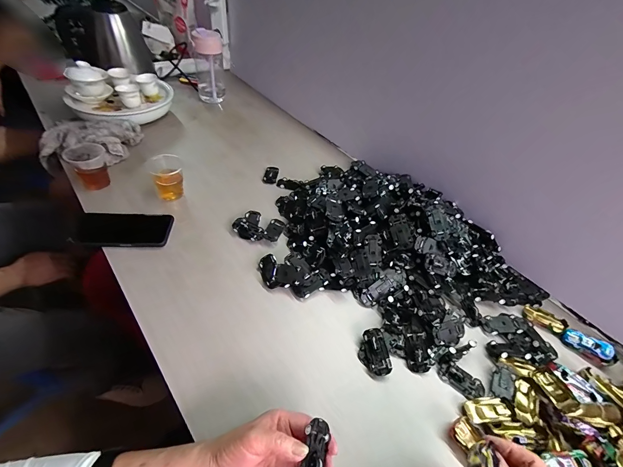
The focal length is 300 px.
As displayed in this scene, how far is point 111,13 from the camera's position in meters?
0.74

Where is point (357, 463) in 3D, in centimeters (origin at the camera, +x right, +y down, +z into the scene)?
(5.5, 27.5, 36.0)

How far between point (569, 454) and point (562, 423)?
0.04m

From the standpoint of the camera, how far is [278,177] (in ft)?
2.29

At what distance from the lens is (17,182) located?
96.4 centimetres

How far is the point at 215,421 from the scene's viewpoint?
37.1 cm

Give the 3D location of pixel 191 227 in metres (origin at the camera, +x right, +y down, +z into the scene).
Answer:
(-0.233, -0.011, 0.581)

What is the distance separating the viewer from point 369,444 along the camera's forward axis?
0.37 meters

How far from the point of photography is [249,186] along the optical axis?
0.69 metres

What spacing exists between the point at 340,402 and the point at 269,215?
1.169 feet

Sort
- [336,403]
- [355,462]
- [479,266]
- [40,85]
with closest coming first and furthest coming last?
[355,462]
[336,403]
[479,266]
[40,85]

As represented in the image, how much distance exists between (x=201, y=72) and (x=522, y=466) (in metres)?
1.20

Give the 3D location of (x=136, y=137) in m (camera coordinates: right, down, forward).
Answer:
(-0.403, -0.221, 0.690)

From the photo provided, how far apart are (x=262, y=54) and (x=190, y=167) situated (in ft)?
2.41

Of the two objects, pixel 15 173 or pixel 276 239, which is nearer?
pixel 276 239

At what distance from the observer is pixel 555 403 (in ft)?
1.31

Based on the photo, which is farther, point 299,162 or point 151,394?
point 151,394

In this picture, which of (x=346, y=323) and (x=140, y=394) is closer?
(x=346, y=323)

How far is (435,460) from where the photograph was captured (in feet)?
1.21

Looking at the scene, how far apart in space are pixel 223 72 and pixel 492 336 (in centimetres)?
114.1

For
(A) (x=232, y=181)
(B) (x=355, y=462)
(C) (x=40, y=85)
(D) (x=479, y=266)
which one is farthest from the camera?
(C) (x=40, y=85)

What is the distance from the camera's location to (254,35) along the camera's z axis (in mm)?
1166

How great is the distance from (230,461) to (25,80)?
3.973ft
